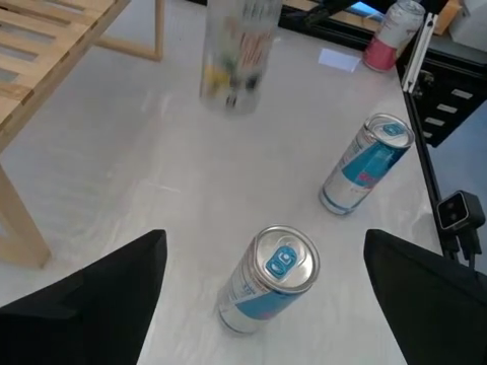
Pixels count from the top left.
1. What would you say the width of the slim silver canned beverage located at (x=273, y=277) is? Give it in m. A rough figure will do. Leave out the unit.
0.05
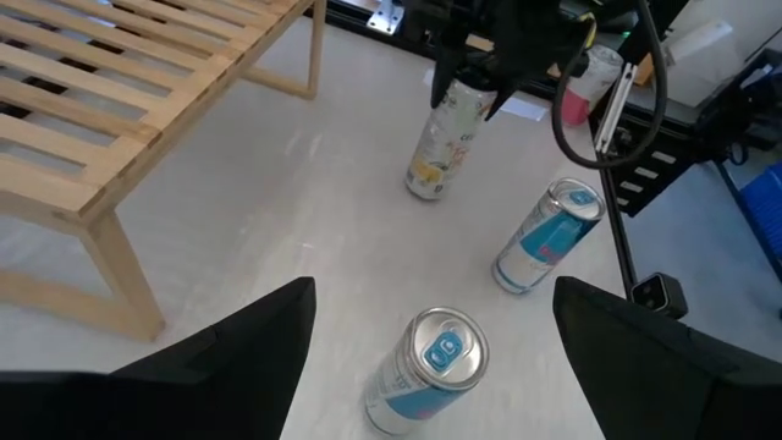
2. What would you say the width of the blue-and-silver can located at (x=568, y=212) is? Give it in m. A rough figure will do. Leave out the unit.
0.05
